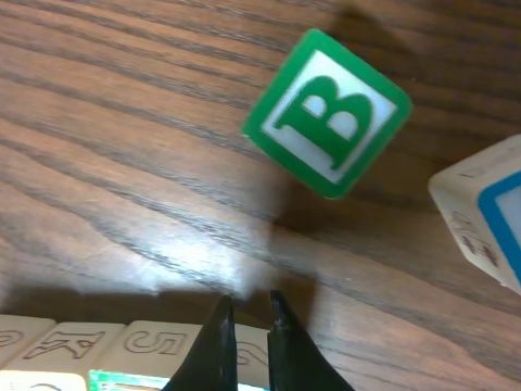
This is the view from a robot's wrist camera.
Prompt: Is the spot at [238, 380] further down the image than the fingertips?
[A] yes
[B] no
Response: A

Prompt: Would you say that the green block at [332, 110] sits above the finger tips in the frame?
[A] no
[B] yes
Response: B

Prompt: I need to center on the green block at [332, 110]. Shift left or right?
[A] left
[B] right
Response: B

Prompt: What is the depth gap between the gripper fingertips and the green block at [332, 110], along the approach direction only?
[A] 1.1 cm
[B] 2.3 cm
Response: A

